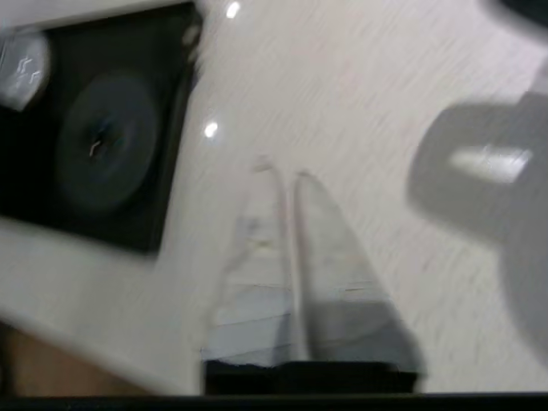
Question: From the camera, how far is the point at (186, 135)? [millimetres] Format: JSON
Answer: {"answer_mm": 334}

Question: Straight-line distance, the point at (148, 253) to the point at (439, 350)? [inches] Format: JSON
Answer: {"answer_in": 9.4}

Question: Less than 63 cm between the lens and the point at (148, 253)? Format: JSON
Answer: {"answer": true}

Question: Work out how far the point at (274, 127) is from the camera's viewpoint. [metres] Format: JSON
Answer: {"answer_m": 0.297}

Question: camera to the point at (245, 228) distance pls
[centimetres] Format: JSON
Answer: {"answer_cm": 29.2}

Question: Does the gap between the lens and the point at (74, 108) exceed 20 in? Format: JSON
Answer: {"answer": false}

